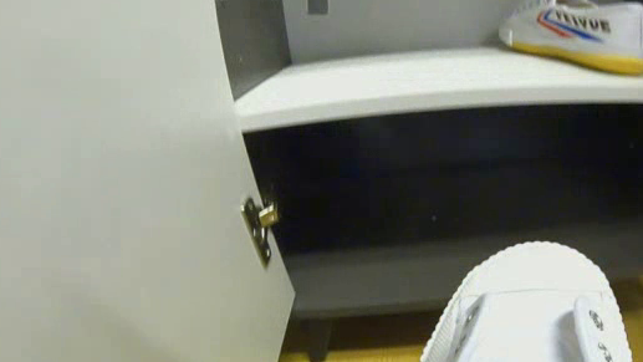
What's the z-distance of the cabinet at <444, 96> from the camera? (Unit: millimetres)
279 millimetres

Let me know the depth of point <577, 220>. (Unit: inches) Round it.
15 inches

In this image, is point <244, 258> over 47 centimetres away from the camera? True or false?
False

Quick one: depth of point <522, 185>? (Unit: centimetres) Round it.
46 centimetres

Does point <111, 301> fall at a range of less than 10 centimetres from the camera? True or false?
False

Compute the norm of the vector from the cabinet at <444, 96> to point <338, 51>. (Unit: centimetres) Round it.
29 centimetres

